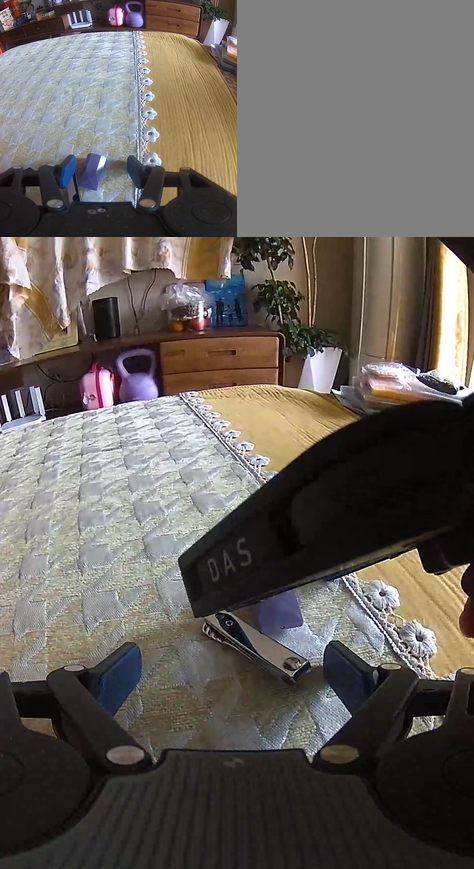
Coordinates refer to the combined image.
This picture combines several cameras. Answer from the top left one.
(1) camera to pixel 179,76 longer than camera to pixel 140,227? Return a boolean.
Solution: True
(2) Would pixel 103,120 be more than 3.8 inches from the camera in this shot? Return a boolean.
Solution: True
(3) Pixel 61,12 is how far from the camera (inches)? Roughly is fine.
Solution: 53 inches
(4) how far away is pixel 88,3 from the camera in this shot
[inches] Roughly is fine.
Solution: 53 inches
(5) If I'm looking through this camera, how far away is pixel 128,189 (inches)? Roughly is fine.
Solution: 6 inches
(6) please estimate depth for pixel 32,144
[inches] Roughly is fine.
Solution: 7 inches
